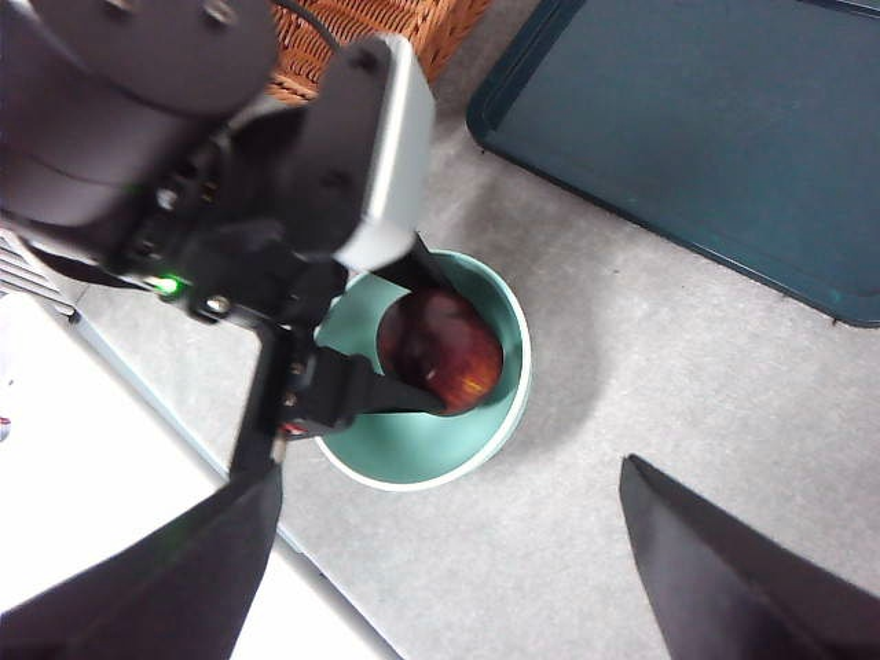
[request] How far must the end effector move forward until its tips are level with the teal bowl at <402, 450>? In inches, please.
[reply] approximately 6.7 in
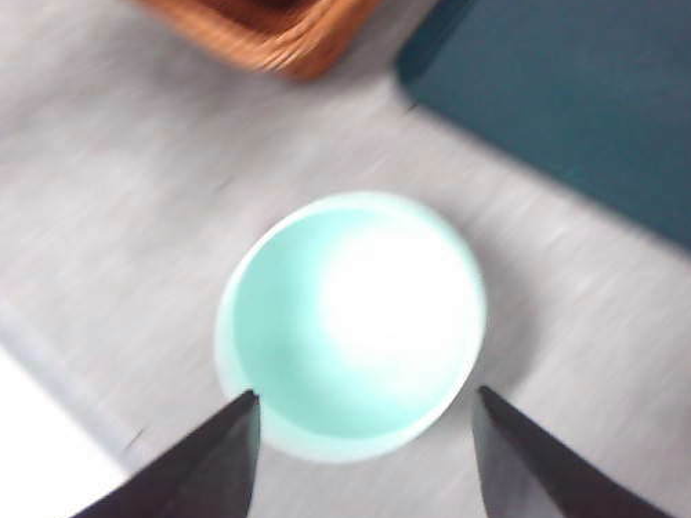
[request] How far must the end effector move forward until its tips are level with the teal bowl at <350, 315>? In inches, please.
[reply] approximately 7.9 in
